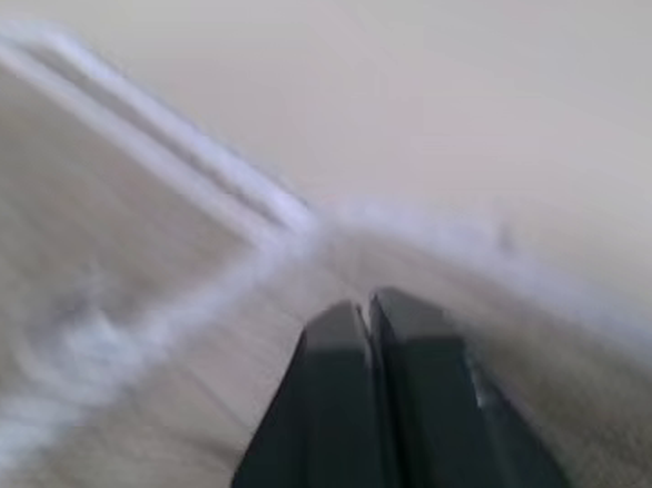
Tell me how far into the scene pixel x=360, y=434 sits, measured from the camera.

about 0.064 metres

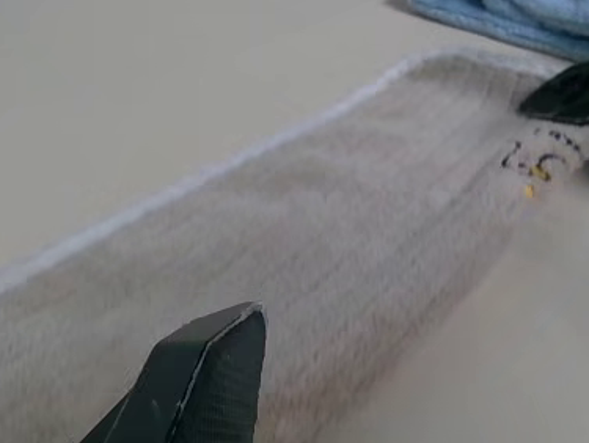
Tell me how far into the scene pixel x=451, y=29 sits, measured from the camera.

about 0.393 metres

